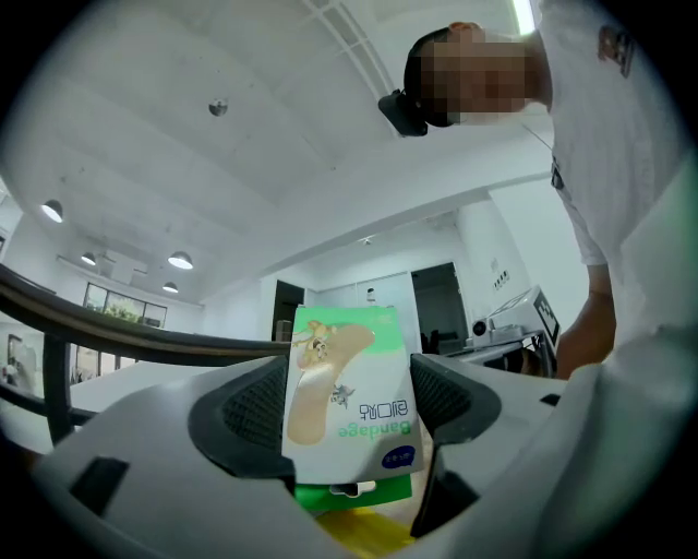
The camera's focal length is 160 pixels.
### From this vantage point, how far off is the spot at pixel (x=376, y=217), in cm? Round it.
184

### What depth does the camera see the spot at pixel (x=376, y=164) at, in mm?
2068

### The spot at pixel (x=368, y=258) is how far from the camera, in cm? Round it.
447

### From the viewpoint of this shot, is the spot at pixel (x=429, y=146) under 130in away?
yes

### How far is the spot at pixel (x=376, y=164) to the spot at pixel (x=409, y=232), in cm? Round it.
237

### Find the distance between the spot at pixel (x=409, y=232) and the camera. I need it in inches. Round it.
161

